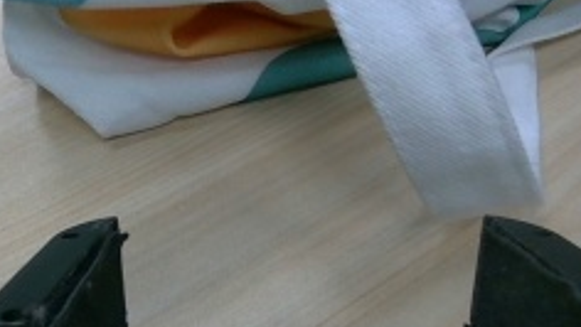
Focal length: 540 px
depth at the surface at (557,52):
0.207 meters
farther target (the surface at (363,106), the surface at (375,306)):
The surface at (363,106)
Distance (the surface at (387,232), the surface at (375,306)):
0.024 meters
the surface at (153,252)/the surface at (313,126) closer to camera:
The surface at (153,252)
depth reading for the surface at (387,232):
0.160 meters
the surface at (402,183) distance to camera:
0.171 meters
